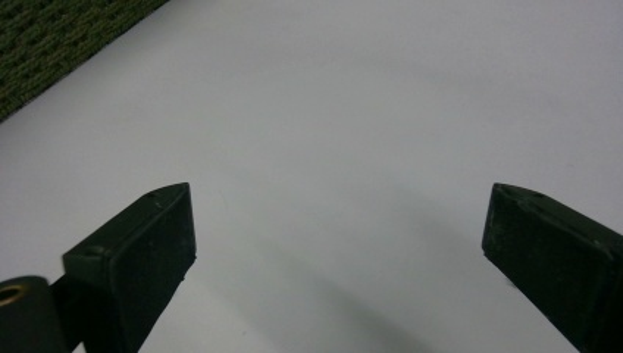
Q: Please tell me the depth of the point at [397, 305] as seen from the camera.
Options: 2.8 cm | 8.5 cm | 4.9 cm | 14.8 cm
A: 14.8 cm
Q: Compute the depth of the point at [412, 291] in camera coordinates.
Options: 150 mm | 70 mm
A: 150 mm
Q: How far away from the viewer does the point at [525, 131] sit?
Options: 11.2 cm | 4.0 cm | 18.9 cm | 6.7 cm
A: 18.9 cm
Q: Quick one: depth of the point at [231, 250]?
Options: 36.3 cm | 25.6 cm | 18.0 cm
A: 18.0 cm
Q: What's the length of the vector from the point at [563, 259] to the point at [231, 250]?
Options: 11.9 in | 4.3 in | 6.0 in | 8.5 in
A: 6.0 in
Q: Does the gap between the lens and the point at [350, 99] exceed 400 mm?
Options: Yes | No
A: No
